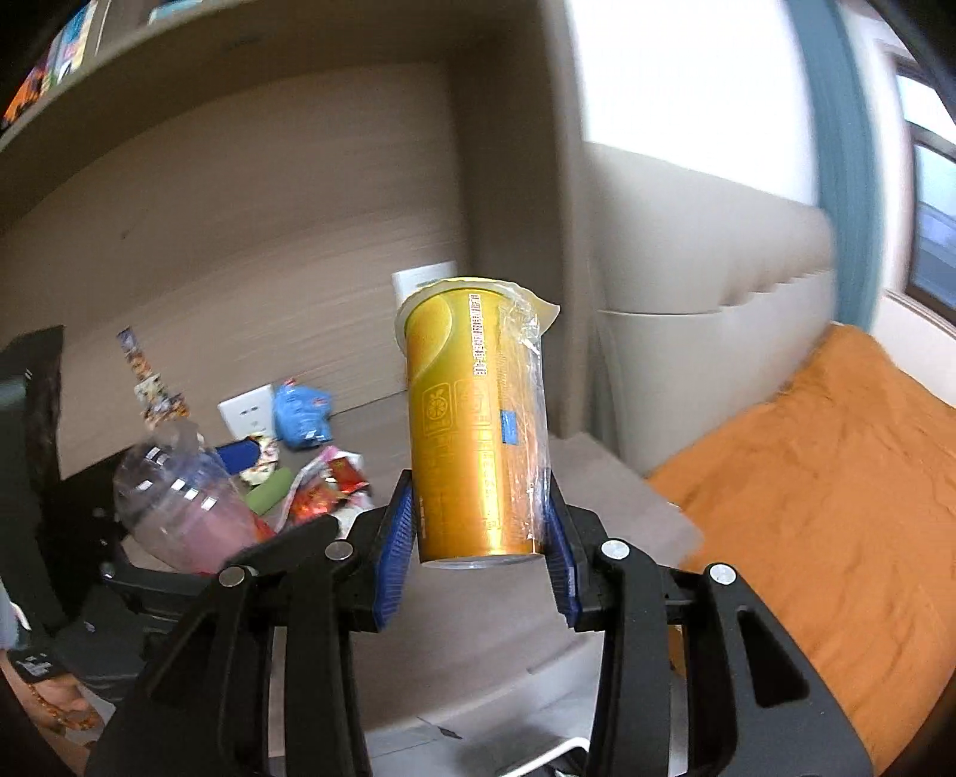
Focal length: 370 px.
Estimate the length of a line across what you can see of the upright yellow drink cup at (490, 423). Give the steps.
Real size ≈ 4.4 cm
Endpoints: (408, 419), (546, 426)
Apparent size = √((546 - 408)² + (426 - 419)²) = 138 px
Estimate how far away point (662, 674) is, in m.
0.041
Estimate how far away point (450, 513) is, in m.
0.099
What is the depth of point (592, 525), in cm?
9.1
